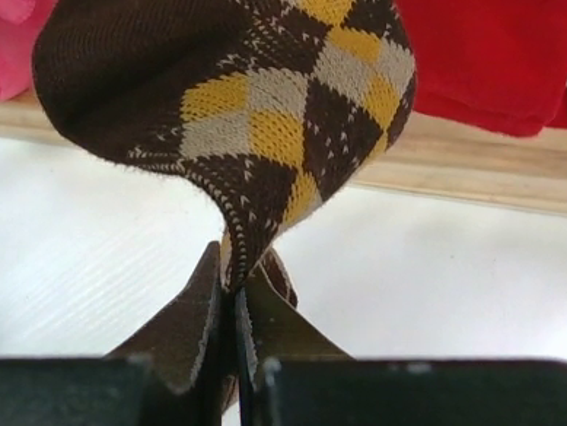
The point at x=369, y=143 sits 13.2 cm from the camera.
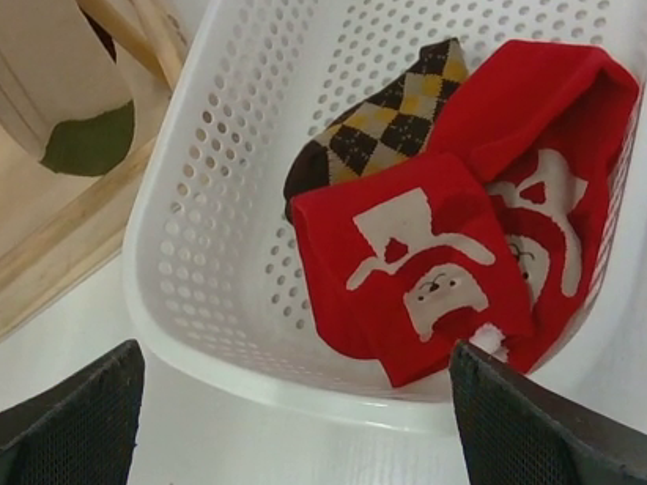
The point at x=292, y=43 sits 41.0 cm from the camera.
